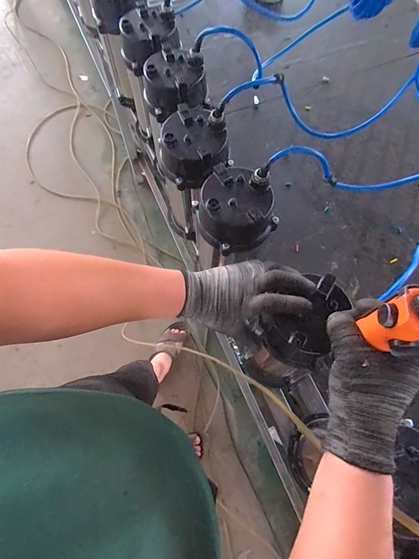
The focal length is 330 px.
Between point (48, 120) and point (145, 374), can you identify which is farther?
point (48, 120)

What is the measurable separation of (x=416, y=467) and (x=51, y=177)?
1.908 metres

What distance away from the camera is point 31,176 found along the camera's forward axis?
1.762 m

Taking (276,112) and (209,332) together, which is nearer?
(276,112)

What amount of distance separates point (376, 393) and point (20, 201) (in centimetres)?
193.0

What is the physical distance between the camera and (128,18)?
0.645m

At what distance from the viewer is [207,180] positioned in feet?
1.685

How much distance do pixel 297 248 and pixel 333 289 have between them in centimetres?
30.4

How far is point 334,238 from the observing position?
765 mm

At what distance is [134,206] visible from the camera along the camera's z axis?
170.9 cm

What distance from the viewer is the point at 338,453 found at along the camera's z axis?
0.958 ft

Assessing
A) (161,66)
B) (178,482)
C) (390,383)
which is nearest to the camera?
(390,383)

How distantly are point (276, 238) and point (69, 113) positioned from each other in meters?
1.694

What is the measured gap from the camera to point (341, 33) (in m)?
1.023

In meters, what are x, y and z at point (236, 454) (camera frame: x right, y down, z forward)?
(0.108, 0.699, 1.315)

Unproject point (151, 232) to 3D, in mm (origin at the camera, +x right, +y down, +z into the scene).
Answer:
(-295, -236, 1660)

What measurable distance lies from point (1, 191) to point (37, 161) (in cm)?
25.5

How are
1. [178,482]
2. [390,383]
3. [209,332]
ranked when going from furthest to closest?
[209,332] > [178,482] > [390,383]

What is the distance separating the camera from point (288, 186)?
80.7 cm

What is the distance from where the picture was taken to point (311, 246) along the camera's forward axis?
2.497 feet

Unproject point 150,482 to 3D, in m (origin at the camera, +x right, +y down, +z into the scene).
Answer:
(-0.053, 0.182, 0.295)

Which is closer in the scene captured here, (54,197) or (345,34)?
(345,34)

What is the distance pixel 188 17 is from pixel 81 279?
1.023m
